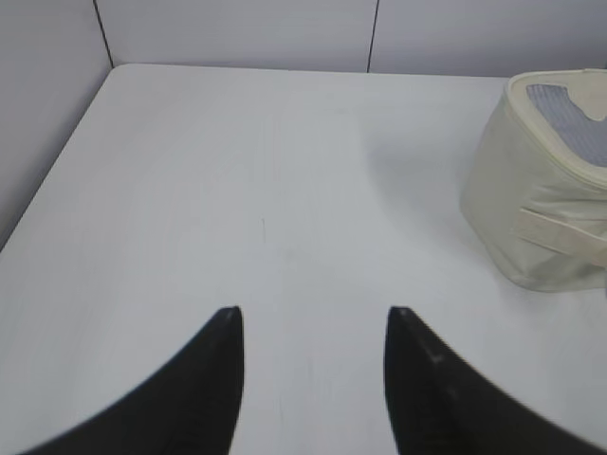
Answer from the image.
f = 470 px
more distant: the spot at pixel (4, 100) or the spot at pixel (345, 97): The spot at pixel (345, 97).
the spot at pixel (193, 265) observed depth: 17.6 inches.
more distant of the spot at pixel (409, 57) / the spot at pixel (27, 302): The spot at pixel (409, 57).
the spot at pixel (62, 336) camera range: 15.4 inches.
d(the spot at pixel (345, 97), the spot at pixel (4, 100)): 16.3 inches.
